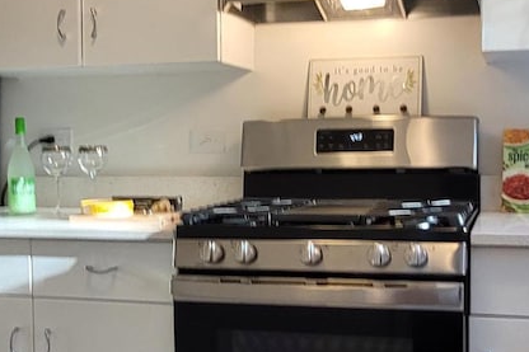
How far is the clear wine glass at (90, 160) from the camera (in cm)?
270.9
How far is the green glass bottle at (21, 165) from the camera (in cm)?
266.6
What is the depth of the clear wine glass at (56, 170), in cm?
271.1
